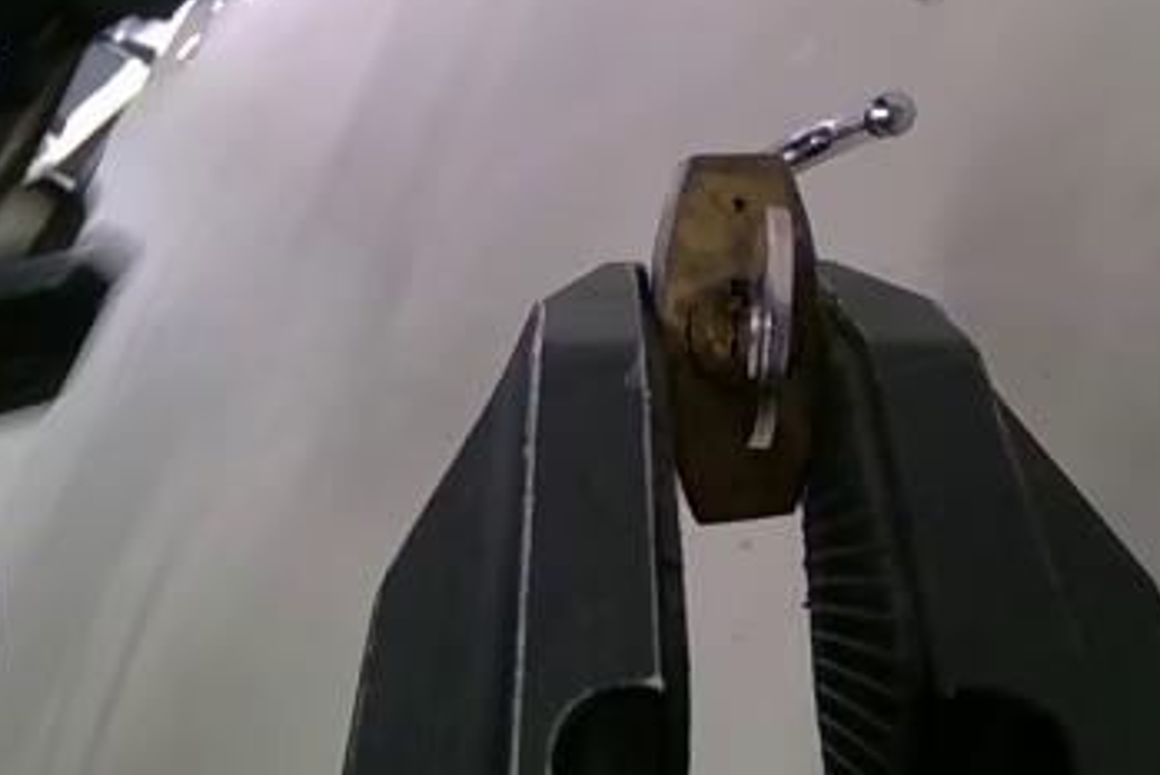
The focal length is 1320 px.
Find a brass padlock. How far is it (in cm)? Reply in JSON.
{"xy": [729, 281], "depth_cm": 9.0}
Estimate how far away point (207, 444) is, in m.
0.34
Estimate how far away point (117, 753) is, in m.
0.30
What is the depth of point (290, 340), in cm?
33.1
